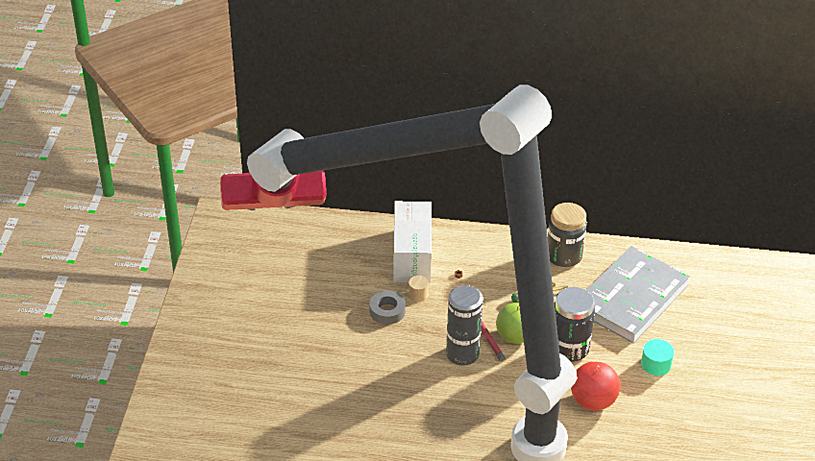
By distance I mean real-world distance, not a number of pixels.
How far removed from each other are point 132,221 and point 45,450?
713mm

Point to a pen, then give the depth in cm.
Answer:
(492, 343), 243.0 cm

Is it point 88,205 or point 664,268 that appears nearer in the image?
point 664,268

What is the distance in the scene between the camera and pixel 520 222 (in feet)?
6.527

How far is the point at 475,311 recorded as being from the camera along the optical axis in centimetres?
232.5

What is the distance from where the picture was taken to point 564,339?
93.65 inches

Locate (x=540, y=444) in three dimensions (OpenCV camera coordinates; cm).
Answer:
(19.6, 31.5, 224.3)

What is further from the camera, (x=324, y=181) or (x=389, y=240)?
(x=389, y=240)

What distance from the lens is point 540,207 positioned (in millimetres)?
1986

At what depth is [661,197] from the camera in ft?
9.854

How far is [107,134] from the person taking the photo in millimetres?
3939

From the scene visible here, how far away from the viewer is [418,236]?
252.3 centimetres

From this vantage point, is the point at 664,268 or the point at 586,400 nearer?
the point at 586,400

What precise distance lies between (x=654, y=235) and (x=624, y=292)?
1.964 feet

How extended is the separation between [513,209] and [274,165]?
352mm

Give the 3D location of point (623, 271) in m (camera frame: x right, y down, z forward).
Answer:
(0.359, 0.068, 2.537)

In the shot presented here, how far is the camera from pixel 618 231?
3.080m

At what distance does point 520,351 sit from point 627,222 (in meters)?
0.712
